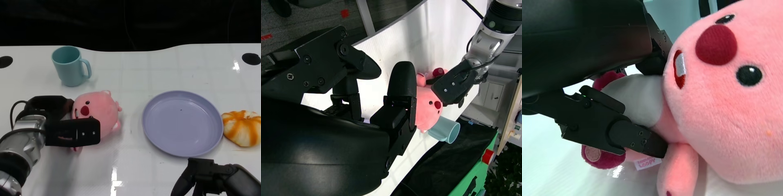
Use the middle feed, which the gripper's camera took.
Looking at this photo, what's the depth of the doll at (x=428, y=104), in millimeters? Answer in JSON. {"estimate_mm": 369}
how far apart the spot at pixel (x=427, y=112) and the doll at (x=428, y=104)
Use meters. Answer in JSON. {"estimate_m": 0.019}
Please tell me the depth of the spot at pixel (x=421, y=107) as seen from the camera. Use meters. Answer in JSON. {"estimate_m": 0.365}
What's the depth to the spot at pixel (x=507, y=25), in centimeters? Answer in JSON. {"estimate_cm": 24.8}
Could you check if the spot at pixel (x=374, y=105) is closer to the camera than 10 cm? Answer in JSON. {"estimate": false}
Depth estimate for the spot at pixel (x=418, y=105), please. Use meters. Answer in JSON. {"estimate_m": 0.363}
